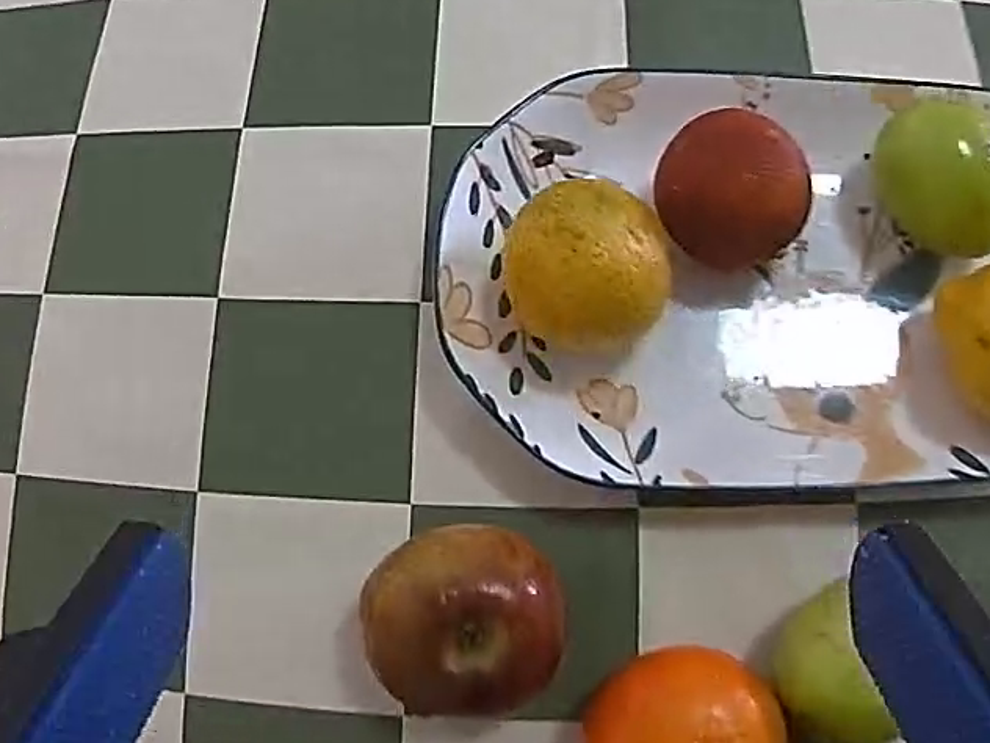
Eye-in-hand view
Scanning the photo from top to bottom, which of the yellow lemon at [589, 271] or the orange at [685, 732] would you reach first?
Answer: The yellow lemon.
In a largest-first ranking, would it be wrong to place the yellow lemon behind the floral plate at [790, 378]?
Answer: No.
If a camera held a short fixed distance away must tile images to capture a whole object, which of the yellow lemon or the floral plate at [790, 378] would need more tiles?
Answer: The floral plate.
To slide the floral plate at [790, 378] away from the centre of the photo, which side of it should I push, right or left?
Answer: Left.
If the floral plate at [790, 378] swapped spots with whatever lies at the centre of the frame, would the floral plate at [790, 378] head left or right?
Answer: Left.
After mirroring the image left-to-right, which would appear higher, the orange at [685, 732] or the yellow lemon?
Answer: The yellow lemon.
